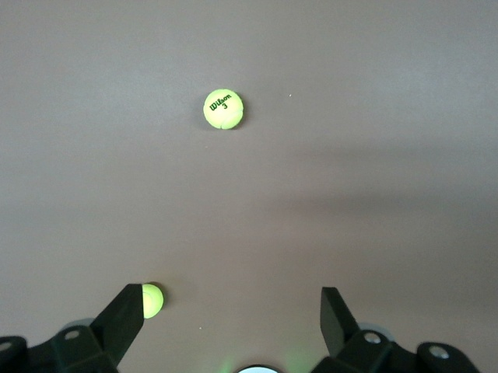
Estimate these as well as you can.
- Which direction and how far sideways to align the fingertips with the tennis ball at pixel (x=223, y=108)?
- Roughly 0.036 meters to the left for the tennis ball at pixel (x=223, y=108).
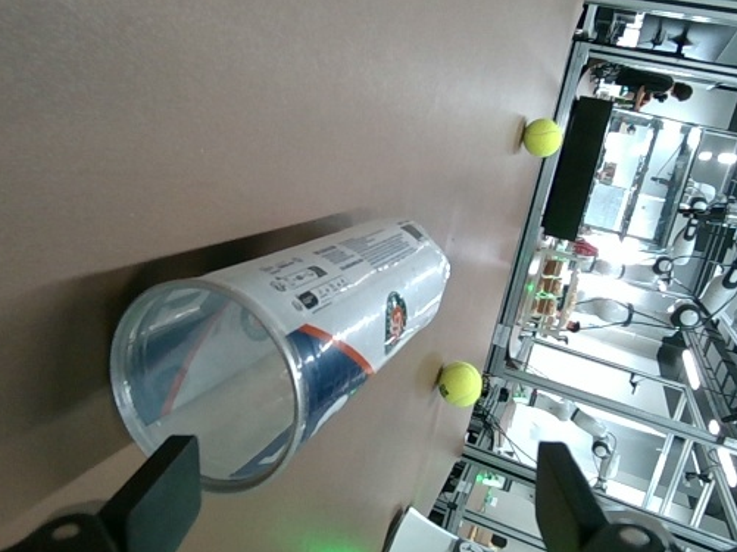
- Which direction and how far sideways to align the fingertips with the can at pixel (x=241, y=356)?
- Roughly 0.063 meters to the left for the can at pixel (x=241, y=356).
